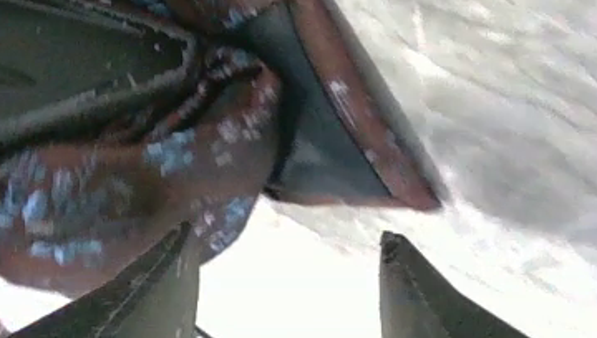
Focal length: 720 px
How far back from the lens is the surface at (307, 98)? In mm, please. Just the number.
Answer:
152
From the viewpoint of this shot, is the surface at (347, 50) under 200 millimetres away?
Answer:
Yes
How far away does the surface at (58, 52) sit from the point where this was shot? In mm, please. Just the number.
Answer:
146
